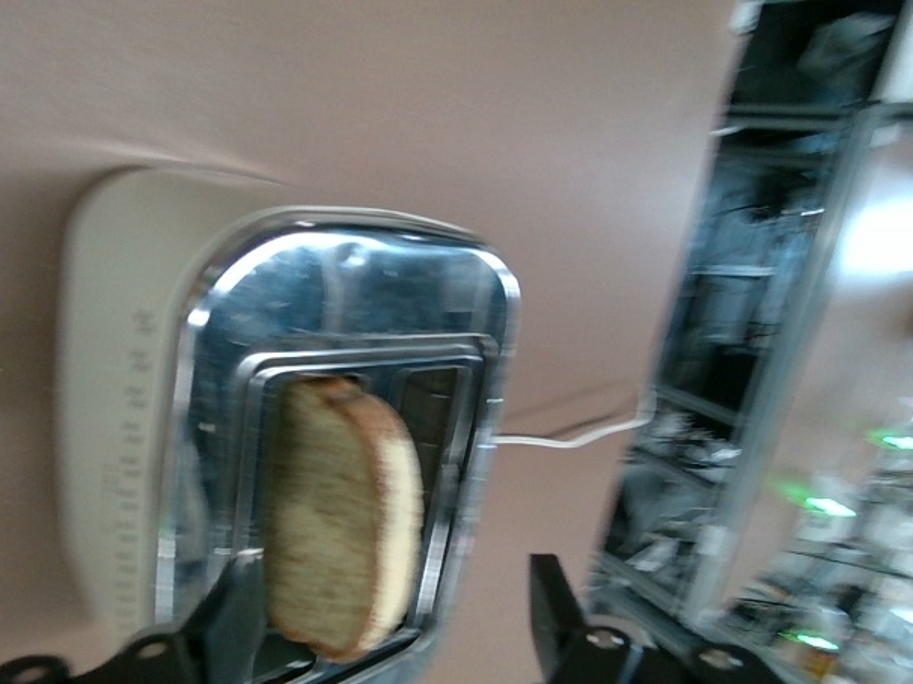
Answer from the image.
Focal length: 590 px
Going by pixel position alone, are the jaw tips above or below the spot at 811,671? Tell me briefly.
In the picture, the jaw tips are above the spot at 811,671.

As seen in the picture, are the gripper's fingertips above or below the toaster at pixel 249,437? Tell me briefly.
In the picture, the gripper's fingertips are below the toaster at pixel 249,437.

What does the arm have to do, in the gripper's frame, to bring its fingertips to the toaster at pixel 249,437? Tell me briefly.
About 5.0 centimetres to the left, 3.2 centimetres up and 3.2 centimetres forward.

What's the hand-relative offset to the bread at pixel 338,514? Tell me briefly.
About 2.2 centimetres to the left, 0.3 centimetres up and 3.9 centimetres forward.

